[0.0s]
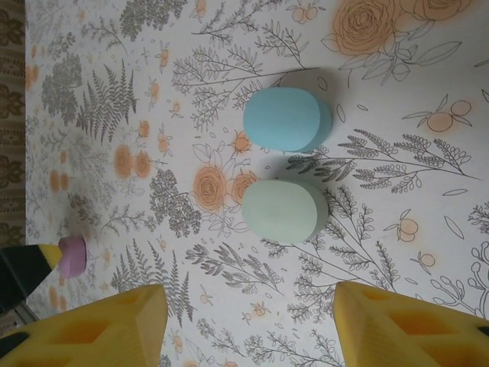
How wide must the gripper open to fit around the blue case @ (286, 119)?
1.6 inches.
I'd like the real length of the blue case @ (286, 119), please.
2.4 inches.
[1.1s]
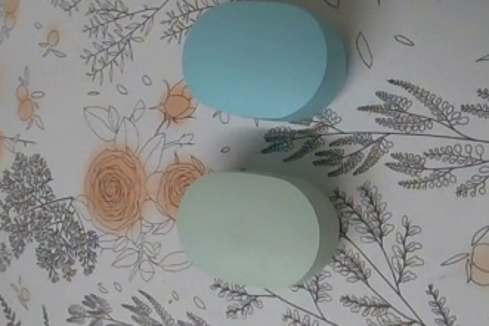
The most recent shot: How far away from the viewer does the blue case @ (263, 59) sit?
7.8 inches.
